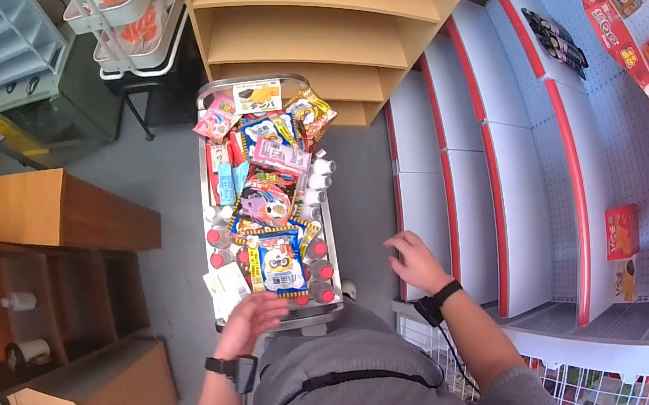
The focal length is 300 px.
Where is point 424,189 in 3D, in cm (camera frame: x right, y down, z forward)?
(47.2, -5.4, 134.3)

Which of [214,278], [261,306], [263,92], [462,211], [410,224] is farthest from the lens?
[410,224]

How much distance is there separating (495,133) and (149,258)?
1.722 meters

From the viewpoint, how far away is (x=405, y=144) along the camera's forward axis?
4.922 ft

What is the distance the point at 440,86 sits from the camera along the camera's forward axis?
1.252m

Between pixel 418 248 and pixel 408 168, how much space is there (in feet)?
3.038

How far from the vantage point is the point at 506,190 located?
2.875ft

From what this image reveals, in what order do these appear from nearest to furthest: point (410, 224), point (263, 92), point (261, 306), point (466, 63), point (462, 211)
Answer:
point (261, 306) < point (263, 92) < point (466, 63) < point (462, 211) < point (410, 224)

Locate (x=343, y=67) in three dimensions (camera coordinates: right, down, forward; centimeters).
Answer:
(9.9, -63.3, 130.5)

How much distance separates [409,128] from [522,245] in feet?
2.817

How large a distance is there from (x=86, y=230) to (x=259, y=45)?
987mm

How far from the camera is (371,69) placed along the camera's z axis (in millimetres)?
1387

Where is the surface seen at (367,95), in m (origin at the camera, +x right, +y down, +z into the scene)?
(0.227, -0.542, 1.446)

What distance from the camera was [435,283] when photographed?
0.546 meters

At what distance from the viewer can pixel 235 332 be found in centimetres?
45.5

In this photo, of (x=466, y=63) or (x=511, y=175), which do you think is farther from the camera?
(x=466, y=63)

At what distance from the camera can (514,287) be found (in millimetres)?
828

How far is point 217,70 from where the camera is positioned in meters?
1.268

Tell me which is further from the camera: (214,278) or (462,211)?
(462,211)

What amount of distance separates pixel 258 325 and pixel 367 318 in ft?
1.315

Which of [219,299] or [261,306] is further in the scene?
[219,299]

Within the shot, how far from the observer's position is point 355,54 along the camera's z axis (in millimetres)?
1193

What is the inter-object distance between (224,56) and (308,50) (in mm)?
364
